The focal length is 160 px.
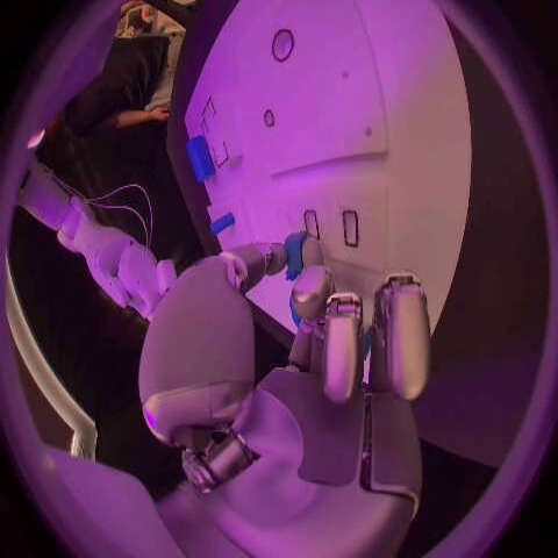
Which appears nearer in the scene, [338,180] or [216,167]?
[338,180]

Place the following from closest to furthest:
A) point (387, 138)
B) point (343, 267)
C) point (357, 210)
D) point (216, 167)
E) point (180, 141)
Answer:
point (387, 138) → point (357, 210) → point (343, 267) → point (216, 167) → point (180, 141)

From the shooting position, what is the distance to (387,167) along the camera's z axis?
0.251 ft

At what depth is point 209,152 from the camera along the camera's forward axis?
20.8cm

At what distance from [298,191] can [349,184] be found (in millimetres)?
50

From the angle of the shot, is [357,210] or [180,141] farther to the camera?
[180,141]

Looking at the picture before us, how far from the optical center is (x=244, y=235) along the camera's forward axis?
0.813 feet

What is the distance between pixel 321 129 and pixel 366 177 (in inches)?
1.60

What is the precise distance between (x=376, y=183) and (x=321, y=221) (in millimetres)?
53

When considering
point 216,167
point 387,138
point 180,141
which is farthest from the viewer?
point 180,141

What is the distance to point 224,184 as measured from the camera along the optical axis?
228 millimetres

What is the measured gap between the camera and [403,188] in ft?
0.245

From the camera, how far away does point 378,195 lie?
0.287 feet

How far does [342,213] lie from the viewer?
0.112m

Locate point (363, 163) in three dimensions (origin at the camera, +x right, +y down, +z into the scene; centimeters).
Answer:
(5.4, -6.1, 8.6)

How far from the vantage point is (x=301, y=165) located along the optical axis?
0.380 ft

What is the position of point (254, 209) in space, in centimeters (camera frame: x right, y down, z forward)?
(-3.6, -7.3, 20.1)

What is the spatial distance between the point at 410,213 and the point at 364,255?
1.72 inches

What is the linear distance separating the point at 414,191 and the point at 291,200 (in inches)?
4.15

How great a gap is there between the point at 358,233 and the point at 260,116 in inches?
4.73

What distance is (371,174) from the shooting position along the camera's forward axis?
0.282 feet

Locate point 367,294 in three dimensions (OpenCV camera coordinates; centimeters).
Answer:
(8.0, 1.2, 13.4)
